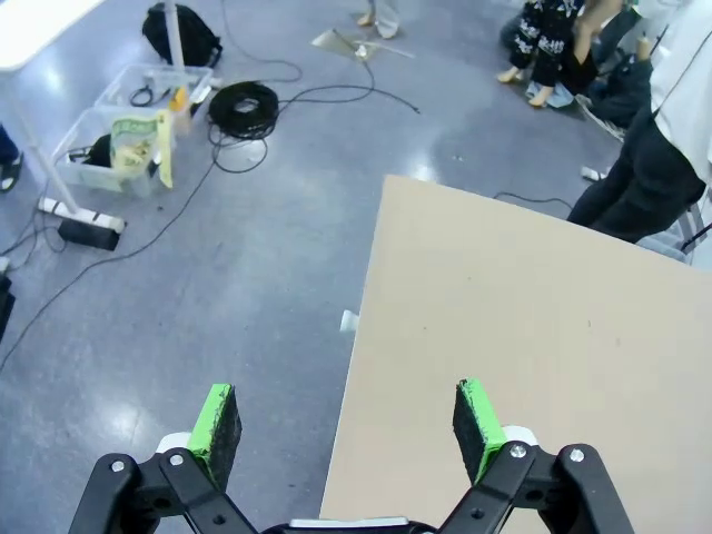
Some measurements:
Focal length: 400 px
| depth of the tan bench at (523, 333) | 47 cm |
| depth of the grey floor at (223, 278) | 144 cm |
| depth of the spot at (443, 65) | 218 cm |
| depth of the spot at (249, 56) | 206 cm |
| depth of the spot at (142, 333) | 132 cm |
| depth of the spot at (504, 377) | 44 cm |
